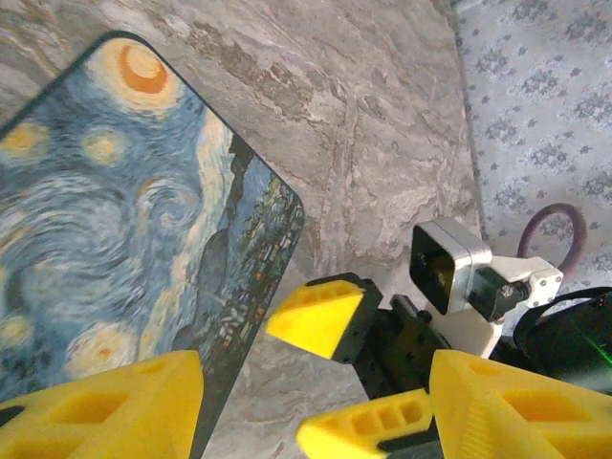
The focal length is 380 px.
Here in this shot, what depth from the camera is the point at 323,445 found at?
150mm

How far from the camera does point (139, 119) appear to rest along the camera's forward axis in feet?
0.49

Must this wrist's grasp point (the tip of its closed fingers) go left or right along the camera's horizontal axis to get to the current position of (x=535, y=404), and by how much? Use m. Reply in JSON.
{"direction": "right", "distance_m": 0.042}

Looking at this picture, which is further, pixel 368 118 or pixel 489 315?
pixel 368 118

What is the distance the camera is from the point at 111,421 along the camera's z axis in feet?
0.20

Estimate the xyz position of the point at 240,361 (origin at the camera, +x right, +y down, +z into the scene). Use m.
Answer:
(-0.030, 0.062, 0.176)

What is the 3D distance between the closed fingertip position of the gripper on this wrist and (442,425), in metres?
0.03

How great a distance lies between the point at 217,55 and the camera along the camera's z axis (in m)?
0.27

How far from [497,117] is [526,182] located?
11.9 cm

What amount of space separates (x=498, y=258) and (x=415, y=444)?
9.7 cm

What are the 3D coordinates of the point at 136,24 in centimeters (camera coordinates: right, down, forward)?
(-10.2, -12.5, 22.6)

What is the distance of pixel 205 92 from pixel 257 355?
0.627 feet

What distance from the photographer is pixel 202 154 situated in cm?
16.9

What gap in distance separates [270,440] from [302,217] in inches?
6.97

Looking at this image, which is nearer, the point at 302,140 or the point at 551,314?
the point at 551,314

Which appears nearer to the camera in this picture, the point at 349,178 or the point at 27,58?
the point at 27,58

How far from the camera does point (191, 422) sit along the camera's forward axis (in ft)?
0.29

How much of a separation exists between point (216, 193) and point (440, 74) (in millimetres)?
486

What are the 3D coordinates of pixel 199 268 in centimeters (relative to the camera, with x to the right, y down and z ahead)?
(-4.6, 1.7, 16.5)

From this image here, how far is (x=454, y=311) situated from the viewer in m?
0.19

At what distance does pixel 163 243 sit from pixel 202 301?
31 millimetres

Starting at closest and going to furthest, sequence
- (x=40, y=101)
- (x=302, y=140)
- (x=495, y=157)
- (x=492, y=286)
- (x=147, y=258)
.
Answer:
1. (x=40, y=101)
2. (x=147, y=258)
3. (x=492, y=286)
4. (x=302, y=140)
5. (x=495, y=157)

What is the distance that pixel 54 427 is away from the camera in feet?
0.19

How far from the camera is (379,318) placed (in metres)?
0.23

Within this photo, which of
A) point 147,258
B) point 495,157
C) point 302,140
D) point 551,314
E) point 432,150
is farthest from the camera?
point 495,157

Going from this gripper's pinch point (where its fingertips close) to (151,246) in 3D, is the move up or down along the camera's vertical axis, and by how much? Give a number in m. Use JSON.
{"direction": "up", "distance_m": 0.028}

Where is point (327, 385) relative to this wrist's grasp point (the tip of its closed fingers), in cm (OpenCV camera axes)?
(1.9, 10.1, 23.1)
